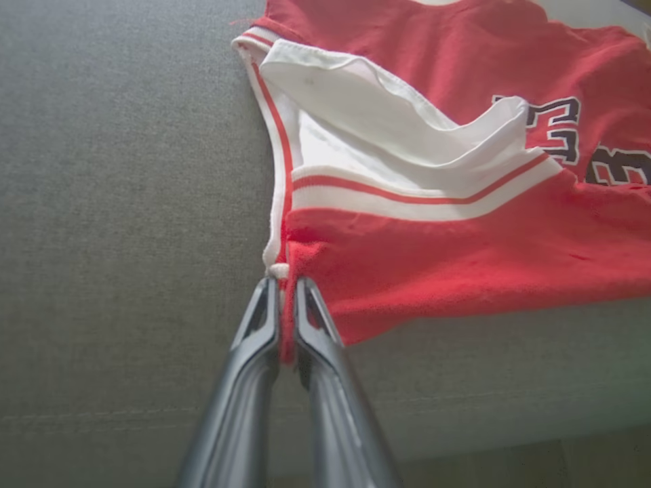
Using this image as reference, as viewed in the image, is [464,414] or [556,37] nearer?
[464,414]

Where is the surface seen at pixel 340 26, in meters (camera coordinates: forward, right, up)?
(0.199, 0.008, 0.128)

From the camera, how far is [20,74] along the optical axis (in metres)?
0.134

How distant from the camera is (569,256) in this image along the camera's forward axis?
183 millimetres

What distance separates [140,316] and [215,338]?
3.2cm

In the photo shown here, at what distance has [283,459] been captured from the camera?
0.150 m

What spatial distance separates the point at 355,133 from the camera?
15.6cm

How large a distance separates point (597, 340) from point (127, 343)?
0.257 m

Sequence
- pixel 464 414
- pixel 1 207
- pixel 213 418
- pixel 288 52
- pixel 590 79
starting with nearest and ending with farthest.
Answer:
pixel 213 418, pixel 1 207, pixel 288 52, pixel 464 414, pixel 590 79

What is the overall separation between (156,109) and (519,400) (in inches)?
9.66

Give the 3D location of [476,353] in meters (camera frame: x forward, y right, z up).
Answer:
(0.179, 0.078, -0.057)

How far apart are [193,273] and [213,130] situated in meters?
0.070

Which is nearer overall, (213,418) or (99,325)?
(213,418)

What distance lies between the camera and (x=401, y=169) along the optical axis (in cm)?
15.8

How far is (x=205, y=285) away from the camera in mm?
137

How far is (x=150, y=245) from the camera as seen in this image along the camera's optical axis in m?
0.132

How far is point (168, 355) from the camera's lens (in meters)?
0.128

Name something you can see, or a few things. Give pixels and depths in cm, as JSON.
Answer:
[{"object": "garment", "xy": [462, 271], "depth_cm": 15.3}]
